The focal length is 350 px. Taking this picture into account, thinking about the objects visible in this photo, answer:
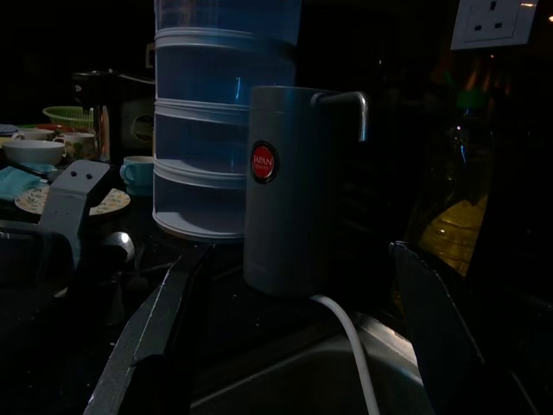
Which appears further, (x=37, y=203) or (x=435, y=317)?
(x=37, y=203)

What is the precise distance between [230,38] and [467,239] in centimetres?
39.6

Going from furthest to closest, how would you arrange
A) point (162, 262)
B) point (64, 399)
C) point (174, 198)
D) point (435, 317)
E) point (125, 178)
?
point (125, 178) > point (174, 198) > point (162, 262) > point (64, 399) > point (435, 317)

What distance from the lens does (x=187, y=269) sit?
3.44 inches

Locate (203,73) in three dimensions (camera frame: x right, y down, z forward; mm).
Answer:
(-106, -183, 511)

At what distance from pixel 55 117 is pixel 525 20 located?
3.686ft

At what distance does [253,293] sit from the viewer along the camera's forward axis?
16.56 inches

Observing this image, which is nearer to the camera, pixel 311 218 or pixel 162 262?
pixel 311 218

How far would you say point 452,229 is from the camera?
15.17 inches

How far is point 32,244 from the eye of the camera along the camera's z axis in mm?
293

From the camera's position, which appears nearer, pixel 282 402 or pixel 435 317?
pixel 435 317

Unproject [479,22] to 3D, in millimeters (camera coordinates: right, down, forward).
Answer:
(214, -186, 370)

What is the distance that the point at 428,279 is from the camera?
3.38 inches

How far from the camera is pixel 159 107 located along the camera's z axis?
1.775 ft

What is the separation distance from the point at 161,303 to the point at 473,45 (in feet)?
1.40

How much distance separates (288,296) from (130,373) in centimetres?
36.0

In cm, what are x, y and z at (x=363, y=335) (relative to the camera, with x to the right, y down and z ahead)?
(10.2, 16.0, 41.2)

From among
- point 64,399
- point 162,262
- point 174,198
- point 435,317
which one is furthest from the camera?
point 174,198

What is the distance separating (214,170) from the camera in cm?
52.6

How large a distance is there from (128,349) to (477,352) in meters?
0.07

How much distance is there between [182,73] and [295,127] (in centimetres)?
24.7

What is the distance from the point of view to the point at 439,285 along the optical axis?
0.08 metres

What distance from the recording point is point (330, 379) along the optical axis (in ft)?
1.26
